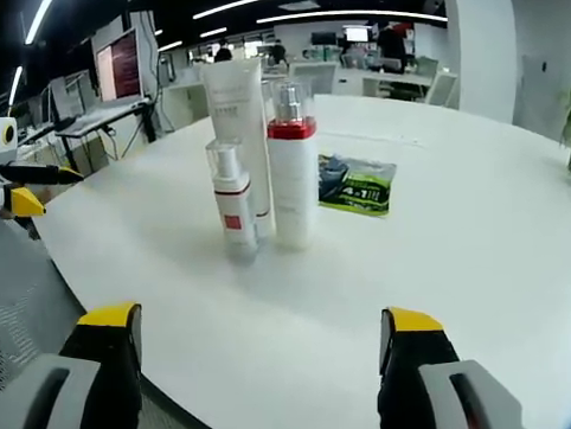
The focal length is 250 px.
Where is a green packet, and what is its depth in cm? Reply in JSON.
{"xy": [355, 185], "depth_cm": 34.1}
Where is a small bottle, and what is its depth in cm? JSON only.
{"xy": [231, 181], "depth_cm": 20.4}
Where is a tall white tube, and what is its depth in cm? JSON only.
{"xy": [231, 82], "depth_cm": 20.4}
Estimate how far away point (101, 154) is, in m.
1.163
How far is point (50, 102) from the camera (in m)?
1.094
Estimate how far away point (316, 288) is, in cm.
20.7
